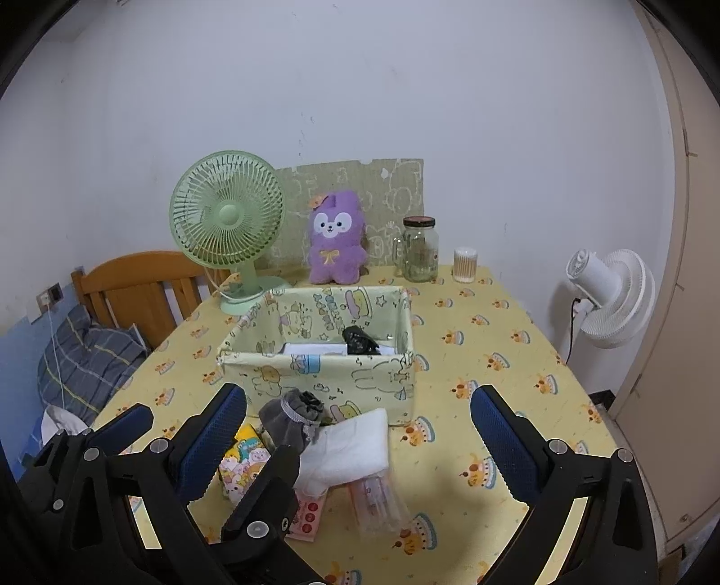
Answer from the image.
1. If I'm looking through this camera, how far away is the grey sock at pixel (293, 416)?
22.5cm.
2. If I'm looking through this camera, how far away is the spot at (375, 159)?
60.9cm.
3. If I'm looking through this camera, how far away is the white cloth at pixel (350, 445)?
21.4cm.
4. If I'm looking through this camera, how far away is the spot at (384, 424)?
23.1cm.
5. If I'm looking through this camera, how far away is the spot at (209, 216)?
40.4cm.
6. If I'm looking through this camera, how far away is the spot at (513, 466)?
6.7cm.
